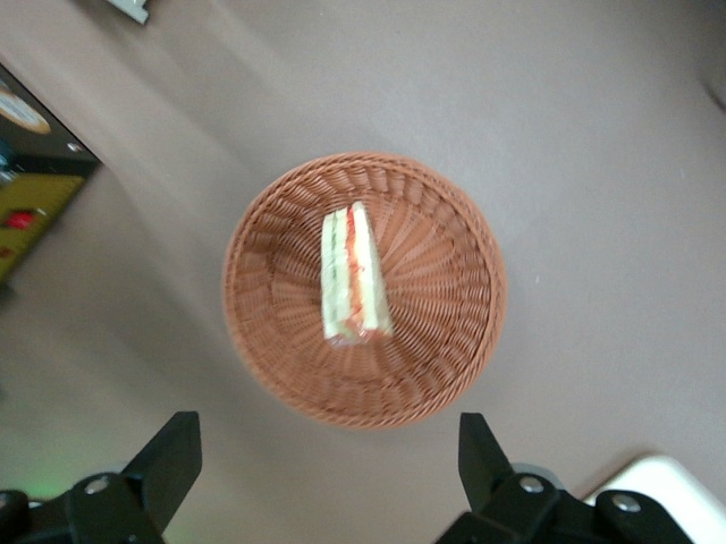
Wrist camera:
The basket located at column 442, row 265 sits 19in from the camera.
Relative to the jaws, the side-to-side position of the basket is 4in right.
